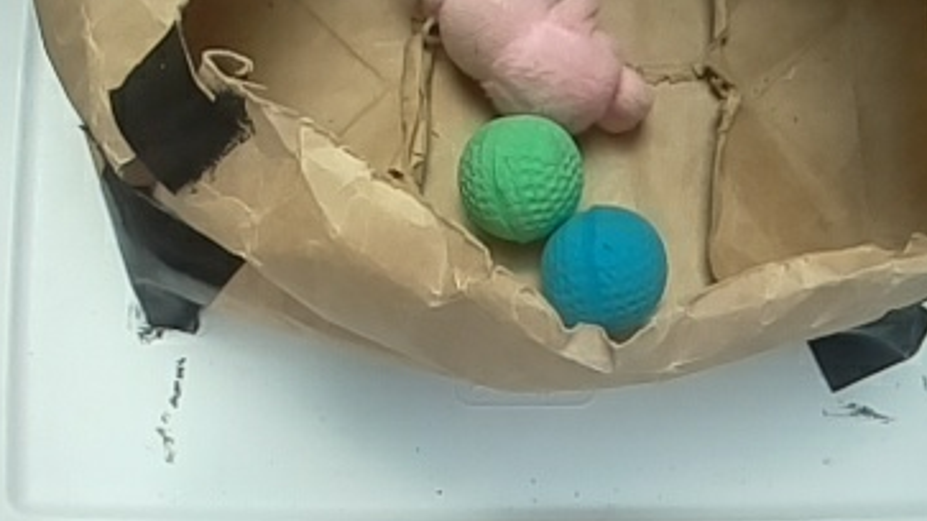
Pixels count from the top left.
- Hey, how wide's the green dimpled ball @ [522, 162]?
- 1.5 inches
